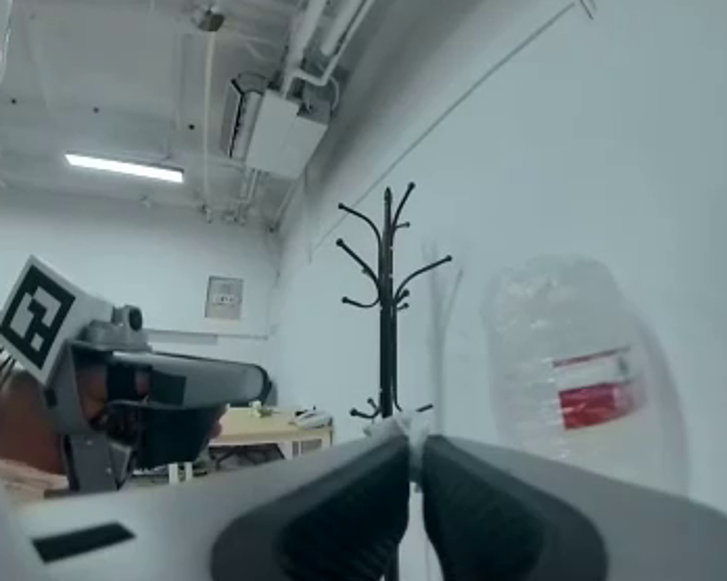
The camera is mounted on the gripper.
true distance the surface at column 316, row 161 to the surface at column 295, row 285 (m):
1.25
measured depth of the surface at column 316, row 161 (m):
3.02
camera depth of the surface at column 395, row 168 (m):
1.51
camera-to-surface at column 145, row 109 distance (m):
2.64
lens-to-surface at column 383, row 170 distance (m):
1.62
the surface at column 295, row 285 camera distance (m):
3.21
real distance the surface at column 395, row 168 to the surface at column 383, row 170 (m):
0.13
3D distance between the surface at column 184, row 224 and the surface at column 145, row 109 (m):
1.62
